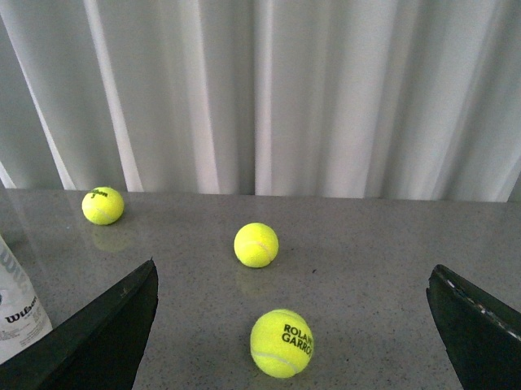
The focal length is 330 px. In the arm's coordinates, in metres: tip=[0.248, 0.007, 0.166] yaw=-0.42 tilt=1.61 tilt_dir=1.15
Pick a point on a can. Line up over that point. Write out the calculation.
Can: pixel (16, 309)
Going straight down, the gripper lands: below the image
Offset right in the image ≈ -0.249 m
Offset up in the image ≈ 0.146 m
Image right, in the arm's axes = (cos(yaw), sin(yaw)) = (cos(-0.42), sin(-0.42)) = (0.913, -0.408)
Image up, in the arm's axes = (-sin(yaw), cos(yaw)) = (0.408, 0.913)
Move = offset right × image right + offset up × image up = -0.249 × (0.913, -0.408) + 0.146 × (0.408, 0.913) = (-0.168, 0.235) m
Target = tip + move = (0.248, 0.007) + (-0.168, 0.235) = (0.080, 0.242) m
Length of the move = √((-0.168)² + 0.235²) = 0.289 m
Lined up already (within 0.02 m)? 0.289 ≥ 0.02, so no
